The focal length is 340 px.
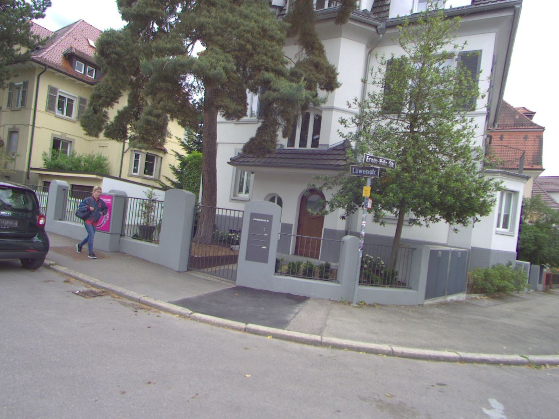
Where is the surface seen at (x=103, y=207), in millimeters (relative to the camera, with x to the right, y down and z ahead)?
(-4218, -40, 8299)

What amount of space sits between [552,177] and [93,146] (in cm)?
5542

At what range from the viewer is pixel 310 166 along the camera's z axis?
10861mm

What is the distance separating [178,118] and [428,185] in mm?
5748

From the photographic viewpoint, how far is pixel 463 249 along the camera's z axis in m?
10.3

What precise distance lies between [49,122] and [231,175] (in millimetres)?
17453

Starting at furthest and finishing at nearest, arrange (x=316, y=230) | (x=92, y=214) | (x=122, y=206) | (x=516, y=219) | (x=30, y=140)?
1. (x=30, y=140)
2. (x=516, y=219)
3. (x=316, y=230)
4. (x=122, y=206)
5. (x=92, y=214)

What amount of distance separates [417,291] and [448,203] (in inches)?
84.2

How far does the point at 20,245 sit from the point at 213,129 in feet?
19.6

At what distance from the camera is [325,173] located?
10.9 m

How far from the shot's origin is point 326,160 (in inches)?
435

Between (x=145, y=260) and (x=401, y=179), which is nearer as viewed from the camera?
(x=401, y=179)

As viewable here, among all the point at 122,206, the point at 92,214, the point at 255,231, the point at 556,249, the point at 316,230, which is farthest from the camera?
the point at 556,249

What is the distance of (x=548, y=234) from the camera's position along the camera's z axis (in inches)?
776

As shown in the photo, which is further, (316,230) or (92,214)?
(316,230)

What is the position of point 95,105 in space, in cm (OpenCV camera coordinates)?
(-516, -281, 975)

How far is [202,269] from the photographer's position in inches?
336

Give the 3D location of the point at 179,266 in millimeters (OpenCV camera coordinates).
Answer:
(-2243, 1252, 7734)

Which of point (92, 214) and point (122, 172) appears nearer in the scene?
point (92, 214)

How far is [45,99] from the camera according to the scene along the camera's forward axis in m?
23.9

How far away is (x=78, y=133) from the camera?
2603 cm

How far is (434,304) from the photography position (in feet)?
27.7

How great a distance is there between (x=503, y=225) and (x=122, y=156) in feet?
78.3
